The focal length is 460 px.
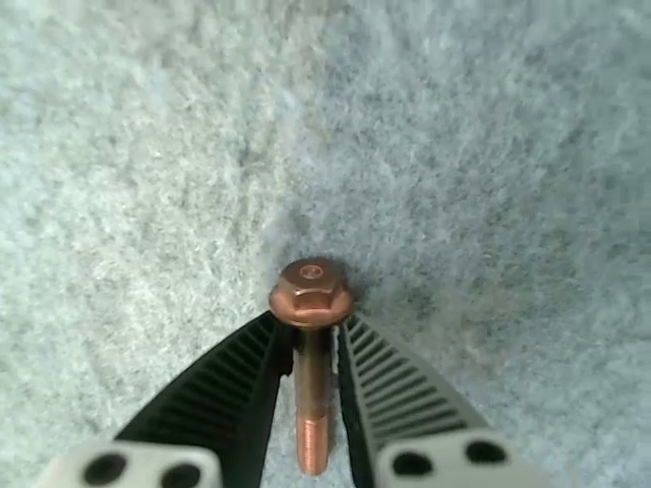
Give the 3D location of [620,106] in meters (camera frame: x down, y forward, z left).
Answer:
(-0.033, 0.109, -0.070)

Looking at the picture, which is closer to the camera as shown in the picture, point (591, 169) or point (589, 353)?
point (591, 169)

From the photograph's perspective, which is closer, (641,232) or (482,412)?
(641,232)

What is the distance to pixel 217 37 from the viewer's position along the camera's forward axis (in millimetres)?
93

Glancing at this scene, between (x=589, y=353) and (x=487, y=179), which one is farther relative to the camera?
(x=589, y=353)

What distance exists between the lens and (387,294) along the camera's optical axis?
0.411ft

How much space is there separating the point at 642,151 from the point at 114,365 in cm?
14.9

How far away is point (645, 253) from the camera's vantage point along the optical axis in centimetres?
13.0

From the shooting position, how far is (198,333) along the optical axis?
124mm

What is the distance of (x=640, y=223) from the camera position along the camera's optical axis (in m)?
0.12

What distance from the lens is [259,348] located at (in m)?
0.11

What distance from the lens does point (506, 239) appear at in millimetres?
122

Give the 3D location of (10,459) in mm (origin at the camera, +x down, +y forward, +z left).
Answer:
(65, 137, 95)

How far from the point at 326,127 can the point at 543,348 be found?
9.6 centimetres

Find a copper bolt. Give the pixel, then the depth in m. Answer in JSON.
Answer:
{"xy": [312, 306], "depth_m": 0.110}

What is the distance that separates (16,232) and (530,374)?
5.84 inches

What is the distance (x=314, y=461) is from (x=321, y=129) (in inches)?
4.00

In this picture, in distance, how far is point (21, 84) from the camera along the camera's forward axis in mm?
93
